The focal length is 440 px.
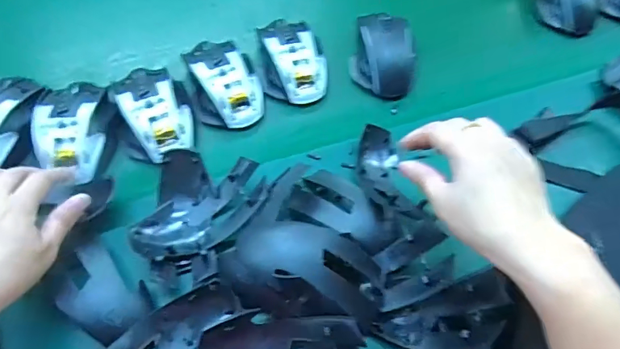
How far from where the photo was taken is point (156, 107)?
0.423m

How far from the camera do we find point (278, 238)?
0.331 meters

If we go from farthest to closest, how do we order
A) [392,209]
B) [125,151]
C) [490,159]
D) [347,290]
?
[125,151], [392,209], [347,290], [490,159]

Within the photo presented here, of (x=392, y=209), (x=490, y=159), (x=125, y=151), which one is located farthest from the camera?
(x=125, y=151)

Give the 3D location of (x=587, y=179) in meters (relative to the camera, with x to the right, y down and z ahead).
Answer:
(0.266, 0.005, 0.419)

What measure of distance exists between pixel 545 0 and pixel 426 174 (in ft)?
1.267

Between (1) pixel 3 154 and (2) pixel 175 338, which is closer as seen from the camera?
(2) pixel 175 338

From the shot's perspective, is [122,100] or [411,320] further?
[122,100]

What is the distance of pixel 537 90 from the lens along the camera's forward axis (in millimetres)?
499

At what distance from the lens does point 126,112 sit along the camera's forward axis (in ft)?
1.355

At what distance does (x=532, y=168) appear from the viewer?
291mm

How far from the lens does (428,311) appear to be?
34.1 cm

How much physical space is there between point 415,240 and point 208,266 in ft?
0.562

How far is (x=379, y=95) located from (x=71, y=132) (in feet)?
1.024

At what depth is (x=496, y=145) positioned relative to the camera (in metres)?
0.301

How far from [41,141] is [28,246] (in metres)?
0.131

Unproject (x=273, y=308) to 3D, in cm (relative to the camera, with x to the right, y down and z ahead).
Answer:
(-2.7, 10.2, 33.3)

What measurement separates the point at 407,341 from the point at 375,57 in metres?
0.287

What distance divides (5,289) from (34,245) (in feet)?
0.114

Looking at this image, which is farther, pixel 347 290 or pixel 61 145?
pixel 61 145

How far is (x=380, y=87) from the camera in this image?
18.69 inches

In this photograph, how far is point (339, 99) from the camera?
1.594 ft

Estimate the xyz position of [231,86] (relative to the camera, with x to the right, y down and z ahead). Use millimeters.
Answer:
(-80, -90, 445)
